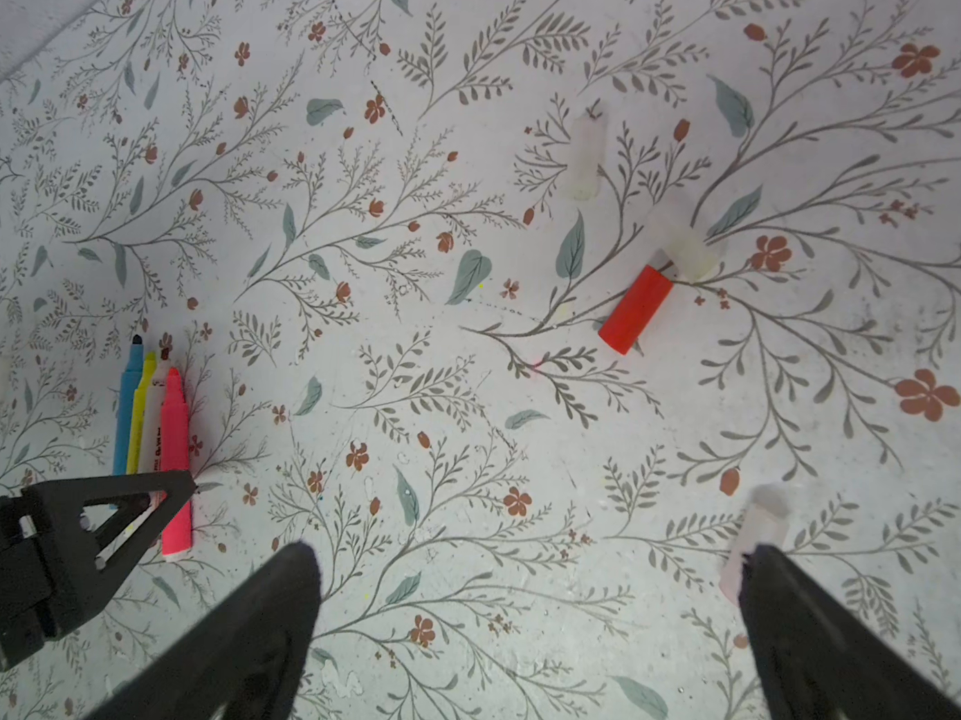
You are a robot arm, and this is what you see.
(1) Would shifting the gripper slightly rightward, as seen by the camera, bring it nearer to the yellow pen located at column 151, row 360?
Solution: no
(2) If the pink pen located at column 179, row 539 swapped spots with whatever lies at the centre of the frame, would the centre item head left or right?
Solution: left
